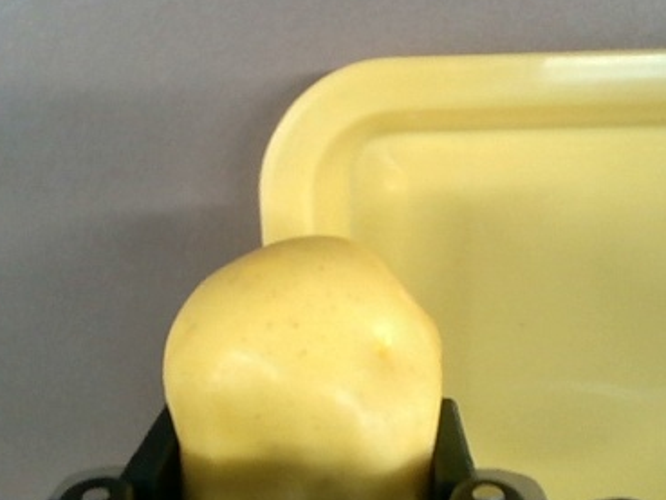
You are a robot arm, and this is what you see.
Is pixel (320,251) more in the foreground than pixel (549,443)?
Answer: Yes
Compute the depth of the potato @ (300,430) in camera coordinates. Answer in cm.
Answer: The potato @ (300,430) sits about 12.0 centimetres away.
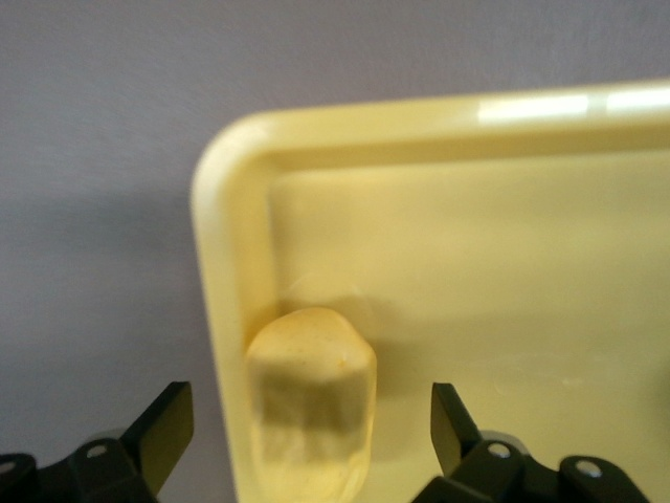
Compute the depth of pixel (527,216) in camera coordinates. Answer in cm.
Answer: Pixel (527,216) sits about 18.1 centimetres away.
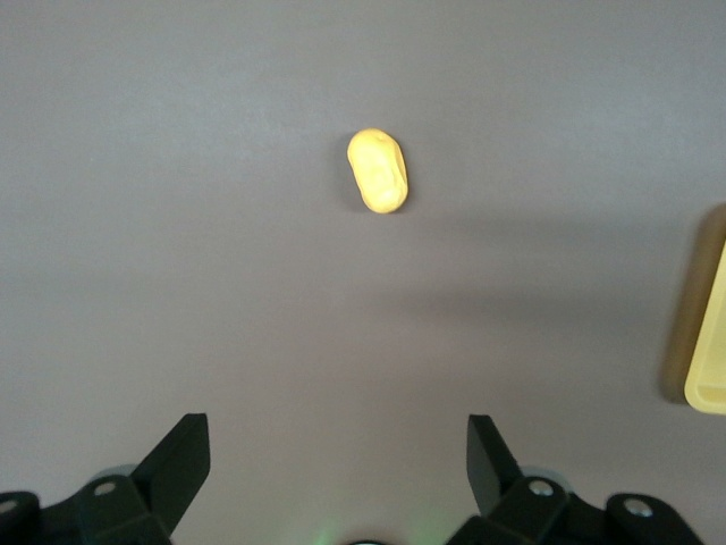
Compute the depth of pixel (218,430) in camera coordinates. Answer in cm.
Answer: Pixel (218,430) sits about 60.6 centimetres away.
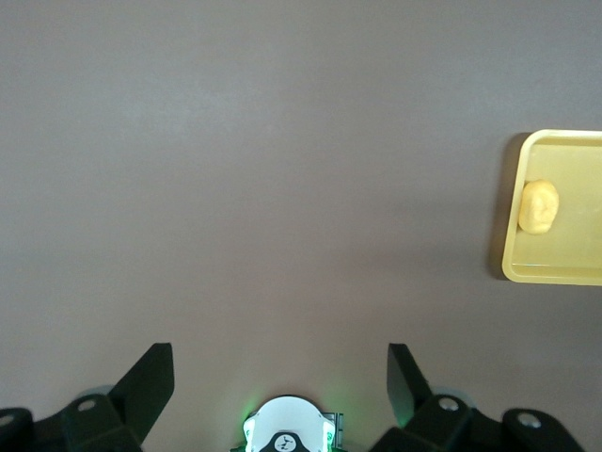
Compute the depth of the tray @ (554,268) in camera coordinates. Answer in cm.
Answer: The tray @ (554,268) sits about 64.7 centimetres away.
